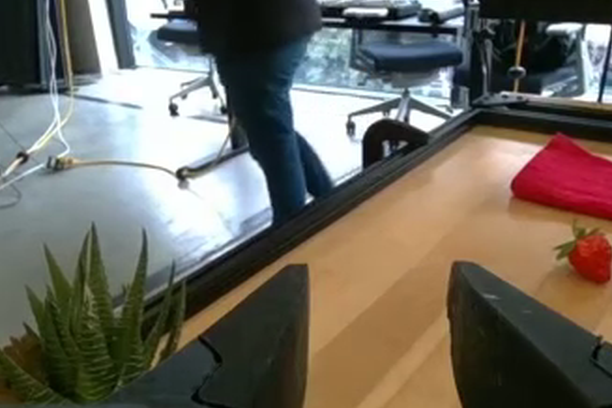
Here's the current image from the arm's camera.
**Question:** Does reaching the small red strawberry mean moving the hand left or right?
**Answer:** Relative to the gripper, the small red strawberry is on the right.

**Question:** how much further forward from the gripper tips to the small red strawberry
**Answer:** The axial distance from the jaws to the small red strawberry is 12.4 inches.

